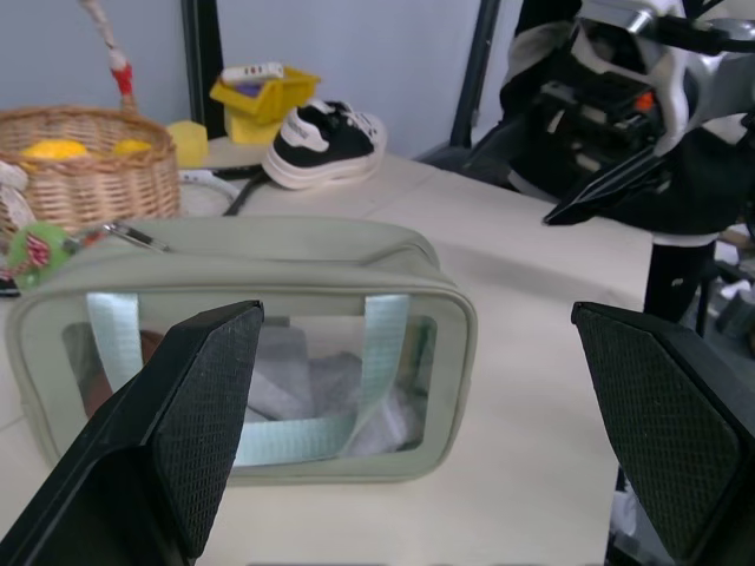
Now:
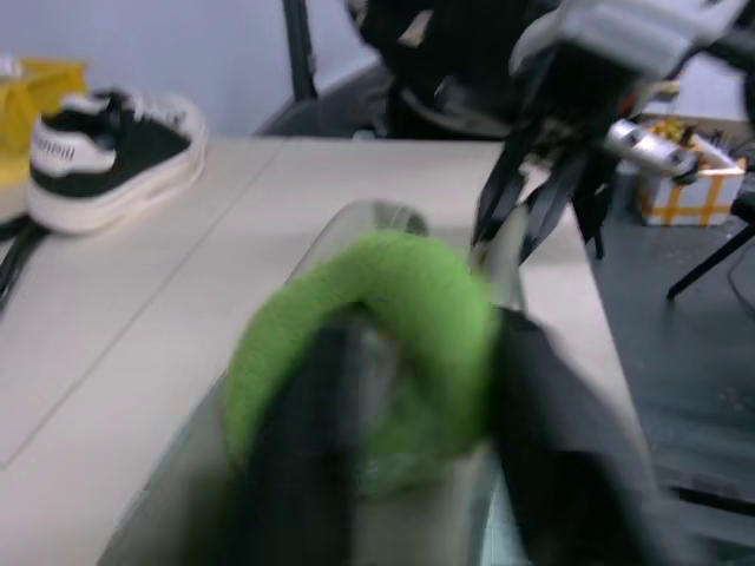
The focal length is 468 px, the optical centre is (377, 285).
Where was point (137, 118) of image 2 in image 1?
[349, 123]
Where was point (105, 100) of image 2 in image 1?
[332, 108]
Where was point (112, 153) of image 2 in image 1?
[327, 143]
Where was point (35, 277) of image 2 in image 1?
[255, 205]
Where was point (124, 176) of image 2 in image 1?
[326, 159]
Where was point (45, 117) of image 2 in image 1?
[299, 108]
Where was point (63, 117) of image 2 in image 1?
[307, 111]
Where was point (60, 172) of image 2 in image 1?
[295, 144]
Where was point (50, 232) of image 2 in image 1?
[270, 181]
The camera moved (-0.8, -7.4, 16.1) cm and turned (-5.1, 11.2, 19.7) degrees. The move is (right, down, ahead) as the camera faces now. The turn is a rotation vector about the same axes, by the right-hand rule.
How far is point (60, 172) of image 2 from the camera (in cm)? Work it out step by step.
Same point in image 1: (295, 144)
Lens distortion: small
With the camera's turn undone = (295, 144) rotated by (5.1, -11.2, -19.7) degrees = (138, 143)
Shift in x = 138 - 60 = 78 px
Pixels from centre = 138 - 377 = -239 px
Depth = (focal length × move right - pixels from centre × move ahead) / shift = (468 × (-0.8) - (-239) × 16.1) / 78 = (-374.4 - (-3847.9)) / 78 = 3473.5 / 78 = 44.5 cm
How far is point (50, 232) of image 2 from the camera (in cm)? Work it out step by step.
Same point in image 1: (270, 181)
Lens distortion: small
With the camera's turn undone = (270, 181) rotated by (5.1, -11.2, -19.7) degrees = (126, 191)
Shift in x = 126 - 50 = 76 px
Pixels from centre = 126 - 377 = -251 px
Depth = (focal length × move right - pixels from centre × move ahead) / shift = (468 × (-0.8) - (-251) × 16.1) / 76 = (-374.4 - (-4041.1)) / 76 = 3666.7 / 76 = 48.2 cm
